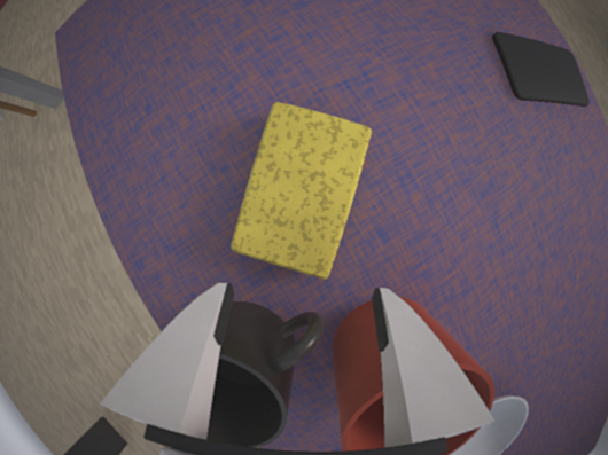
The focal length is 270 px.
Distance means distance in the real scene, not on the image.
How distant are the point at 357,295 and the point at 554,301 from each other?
0.24 m

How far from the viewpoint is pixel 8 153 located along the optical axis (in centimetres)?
106.2

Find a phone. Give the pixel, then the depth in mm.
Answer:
(539, 71), 169 mm

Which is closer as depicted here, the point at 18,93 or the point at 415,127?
the point at 415,127

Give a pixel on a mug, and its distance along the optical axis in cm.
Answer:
(254, 350), 14.4 cm

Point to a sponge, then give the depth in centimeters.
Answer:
[301,189], 17.1 centimeters

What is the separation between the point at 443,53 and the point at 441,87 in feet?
0.13

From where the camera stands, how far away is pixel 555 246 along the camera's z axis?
194 mm

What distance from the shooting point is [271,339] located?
0.549ft

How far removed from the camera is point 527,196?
0.626 ft

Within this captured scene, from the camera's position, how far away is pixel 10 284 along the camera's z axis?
3.809 feet

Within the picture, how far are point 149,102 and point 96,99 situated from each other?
0.254 ft

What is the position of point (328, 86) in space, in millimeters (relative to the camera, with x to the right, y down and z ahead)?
(20, -110, 189)

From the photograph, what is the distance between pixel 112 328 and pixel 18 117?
1745mm

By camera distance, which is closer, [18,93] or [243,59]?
[243,59]

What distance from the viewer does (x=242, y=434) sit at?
148 mm

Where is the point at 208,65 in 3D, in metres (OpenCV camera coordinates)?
(-0.081, -0.139, 0.190)

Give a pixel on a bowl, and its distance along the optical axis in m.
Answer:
[484,440], 0.210 m

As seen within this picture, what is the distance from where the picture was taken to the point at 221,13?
7.25 inches

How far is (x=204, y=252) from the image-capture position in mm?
205
